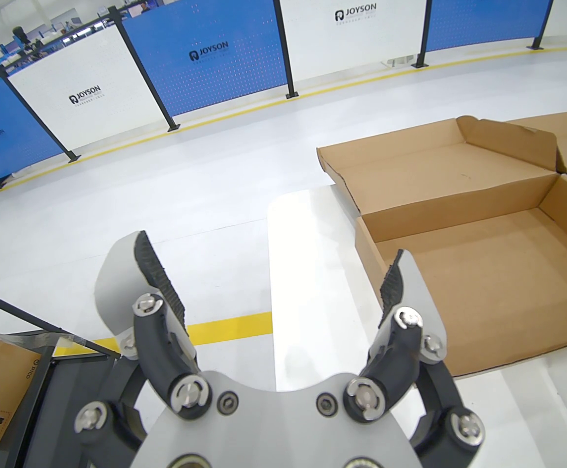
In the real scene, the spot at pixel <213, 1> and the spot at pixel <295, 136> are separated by 1.44 m, point to point.
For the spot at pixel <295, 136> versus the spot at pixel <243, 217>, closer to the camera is the spot at pixel <243, 217>.
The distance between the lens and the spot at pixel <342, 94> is 2.50 m.
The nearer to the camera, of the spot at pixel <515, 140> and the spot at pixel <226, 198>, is the spot at pixel <515, 140>.
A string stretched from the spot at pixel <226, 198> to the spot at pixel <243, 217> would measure 0.26 m.
